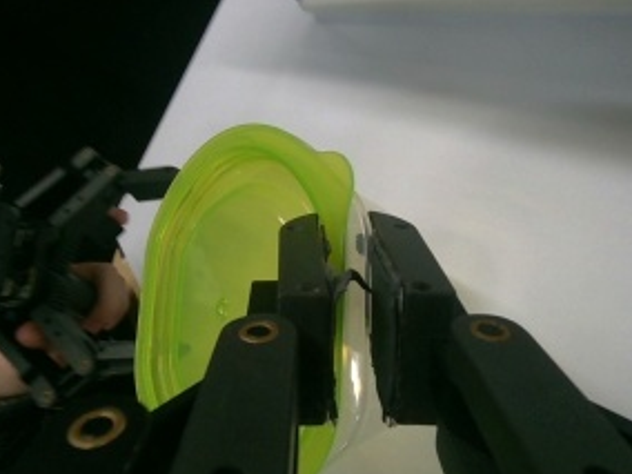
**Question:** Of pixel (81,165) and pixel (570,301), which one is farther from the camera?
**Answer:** pixel (81,165)

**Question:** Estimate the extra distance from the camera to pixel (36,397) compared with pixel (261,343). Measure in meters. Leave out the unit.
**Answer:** 0.163

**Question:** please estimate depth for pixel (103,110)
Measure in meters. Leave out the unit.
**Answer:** 1.114

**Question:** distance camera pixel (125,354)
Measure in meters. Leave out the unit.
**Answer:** 0.243

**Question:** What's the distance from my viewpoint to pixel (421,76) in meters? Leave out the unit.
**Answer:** 0.231

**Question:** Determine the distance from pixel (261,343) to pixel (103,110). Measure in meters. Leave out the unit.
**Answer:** 1.192

